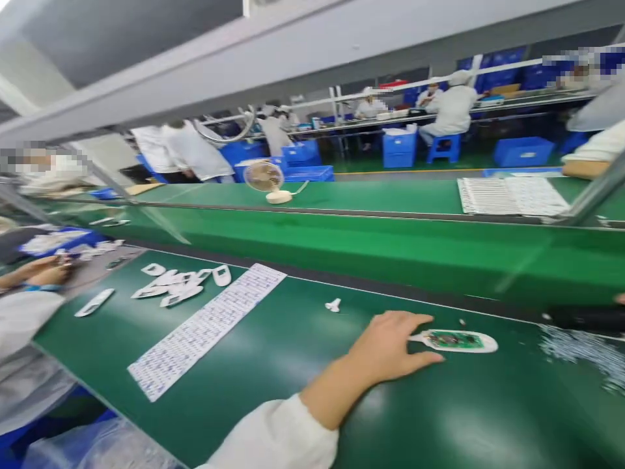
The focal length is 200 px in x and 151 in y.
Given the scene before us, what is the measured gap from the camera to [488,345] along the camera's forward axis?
28.3cm

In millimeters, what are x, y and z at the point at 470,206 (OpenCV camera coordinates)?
(498, -116, 588)

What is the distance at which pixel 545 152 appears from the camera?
84.55 inches

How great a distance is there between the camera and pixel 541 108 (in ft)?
7.278

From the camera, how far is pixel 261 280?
52.9 cm

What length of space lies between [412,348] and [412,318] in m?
0.056

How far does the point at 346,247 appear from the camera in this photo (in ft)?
2.076

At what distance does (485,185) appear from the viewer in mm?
687

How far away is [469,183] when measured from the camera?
28.20 inches

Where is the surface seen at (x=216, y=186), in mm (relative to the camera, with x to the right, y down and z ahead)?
(-805, -537, 1810)

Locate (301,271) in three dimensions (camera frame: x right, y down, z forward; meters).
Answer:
(-0.030, 0.153, 0.637)

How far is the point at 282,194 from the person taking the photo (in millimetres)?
938

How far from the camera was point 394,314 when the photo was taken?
12.68 inches
